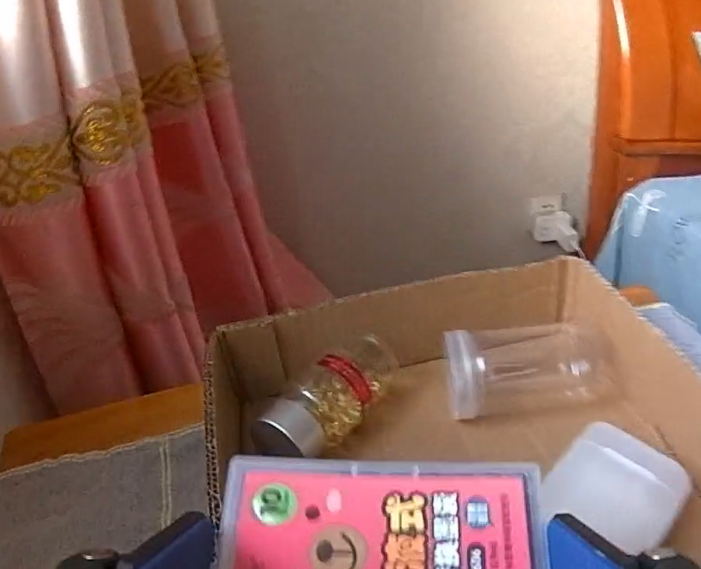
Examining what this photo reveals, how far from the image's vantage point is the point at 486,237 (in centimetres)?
121.2

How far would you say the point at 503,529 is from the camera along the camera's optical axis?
0.13m

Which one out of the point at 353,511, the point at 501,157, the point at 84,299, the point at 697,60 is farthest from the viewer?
the point at 501,157

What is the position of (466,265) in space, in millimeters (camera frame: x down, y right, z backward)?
(-43, 247, -1231)

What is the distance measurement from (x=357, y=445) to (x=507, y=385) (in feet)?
0.32

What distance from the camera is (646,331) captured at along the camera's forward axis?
1.004 ft

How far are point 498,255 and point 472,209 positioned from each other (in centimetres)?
13.4

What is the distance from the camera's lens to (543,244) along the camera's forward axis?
4.098ft

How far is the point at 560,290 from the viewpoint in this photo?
395mm

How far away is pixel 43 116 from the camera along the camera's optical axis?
1.250 ft

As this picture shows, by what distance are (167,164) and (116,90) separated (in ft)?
0.68

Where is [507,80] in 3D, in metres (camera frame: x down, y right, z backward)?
(-0.407, 0.296, -1.054)

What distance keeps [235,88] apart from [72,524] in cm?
81.1

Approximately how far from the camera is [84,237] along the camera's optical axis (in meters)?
0.44

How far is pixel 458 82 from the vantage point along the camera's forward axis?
1.04 metres

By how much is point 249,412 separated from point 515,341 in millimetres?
174

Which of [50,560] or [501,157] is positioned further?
[501,157]

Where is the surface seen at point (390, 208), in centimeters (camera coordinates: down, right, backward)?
(-15.0, 7.7, -112.9)

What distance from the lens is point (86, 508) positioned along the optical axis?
0.32 meters

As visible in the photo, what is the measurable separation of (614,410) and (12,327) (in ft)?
1.64

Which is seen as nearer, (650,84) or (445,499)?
(445,499)

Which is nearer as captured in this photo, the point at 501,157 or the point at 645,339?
the point at 645,339

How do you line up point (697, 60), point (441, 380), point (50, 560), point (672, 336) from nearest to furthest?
point (50, 560) < point (441, 380) < point (672, 336) < point (697, 60)
